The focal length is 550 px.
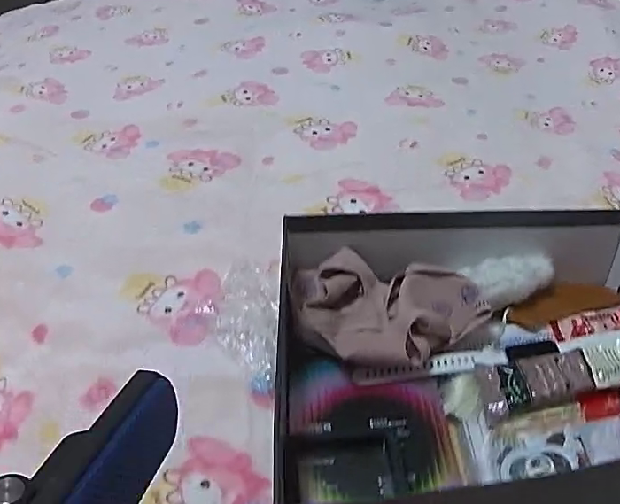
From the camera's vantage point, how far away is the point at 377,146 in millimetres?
663

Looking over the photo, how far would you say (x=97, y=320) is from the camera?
17.92 inches

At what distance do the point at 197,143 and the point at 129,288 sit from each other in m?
0.253

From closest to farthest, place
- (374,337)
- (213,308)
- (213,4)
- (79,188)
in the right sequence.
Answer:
(374,337)
(213,308)
(79,188)
(213,4)

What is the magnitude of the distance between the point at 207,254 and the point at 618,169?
50.8 cm

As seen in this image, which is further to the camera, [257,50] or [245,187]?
[257,50]

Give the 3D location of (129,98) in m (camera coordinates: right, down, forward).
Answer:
(-0.280, -0.227, 0.778)

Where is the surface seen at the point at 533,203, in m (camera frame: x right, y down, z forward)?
(0.249, -0.054, 0.572)

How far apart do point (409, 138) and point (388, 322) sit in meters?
0.370

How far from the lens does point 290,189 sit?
1.953 ft

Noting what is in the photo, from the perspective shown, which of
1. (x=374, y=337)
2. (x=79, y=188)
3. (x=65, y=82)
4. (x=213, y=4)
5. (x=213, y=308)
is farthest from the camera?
(x=213, y=4)

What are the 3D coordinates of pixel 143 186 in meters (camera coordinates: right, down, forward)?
(-0.191, -0.072, 0.602)

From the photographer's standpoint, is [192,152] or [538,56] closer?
[192,152]

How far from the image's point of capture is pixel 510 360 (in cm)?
36.9

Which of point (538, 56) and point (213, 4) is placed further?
point (213, 4)

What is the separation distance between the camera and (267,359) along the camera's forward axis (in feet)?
1.396

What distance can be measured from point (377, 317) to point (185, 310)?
0.178 metres

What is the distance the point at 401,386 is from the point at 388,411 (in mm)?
23

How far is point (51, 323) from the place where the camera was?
1.467 ft

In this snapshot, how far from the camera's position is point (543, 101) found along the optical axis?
76.4cm

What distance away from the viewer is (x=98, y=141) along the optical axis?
0.688 m

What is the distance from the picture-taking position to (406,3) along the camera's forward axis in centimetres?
109.2

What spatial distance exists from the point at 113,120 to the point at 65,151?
0.345 feet
